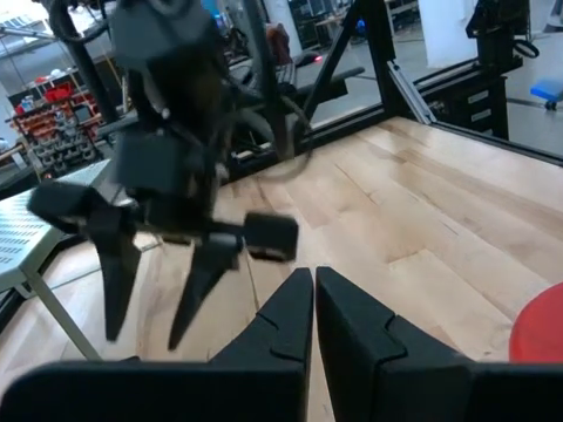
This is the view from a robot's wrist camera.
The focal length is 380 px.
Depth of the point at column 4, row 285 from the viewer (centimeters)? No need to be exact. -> 26 centimeters
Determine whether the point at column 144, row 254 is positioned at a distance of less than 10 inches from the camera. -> no
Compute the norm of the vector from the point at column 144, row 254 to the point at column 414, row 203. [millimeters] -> 406 millimeters
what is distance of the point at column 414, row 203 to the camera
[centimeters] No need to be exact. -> 46 centimeters
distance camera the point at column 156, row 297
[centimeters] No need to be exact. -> 47 centimeters
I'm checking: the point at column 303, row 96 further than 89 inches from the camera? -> no
